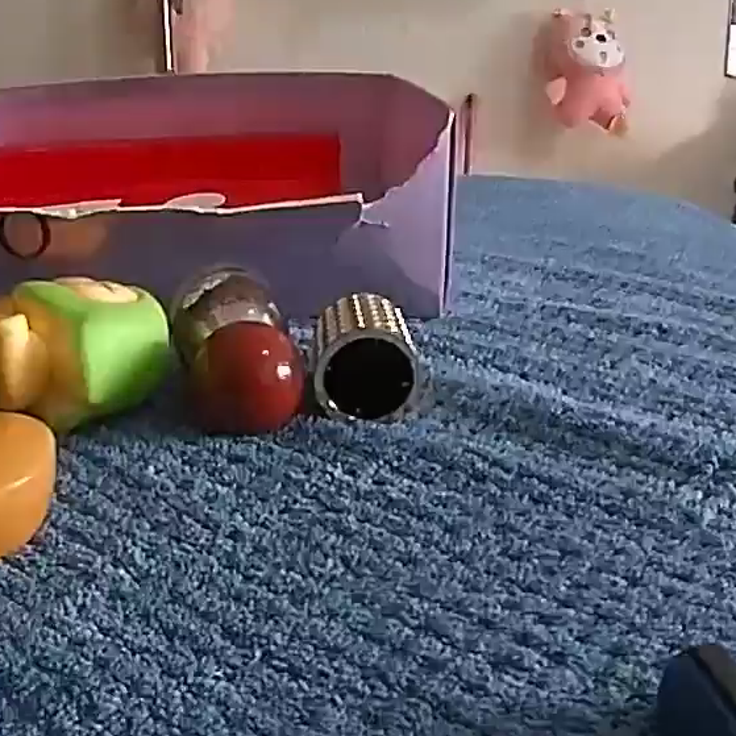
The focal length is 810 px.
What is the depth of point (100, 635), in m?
0.12
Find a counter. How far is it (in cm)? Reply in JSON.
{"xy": [452, 561], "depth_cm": 14.2}
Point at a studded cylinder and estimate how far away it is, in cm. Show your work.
Location: (369, 357)
Opposite edges: (310, 356), (418, 356)
Apparent size = 418 − 310 = 108 px
Physical size ≈ 2.5 cm
Depth = focal length × physical size ÷ apparent size = 810 × 2.5 ÷ 108 = 18.8 cm
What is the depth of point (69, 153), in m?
0.42
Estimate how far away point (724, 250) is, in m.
0.37
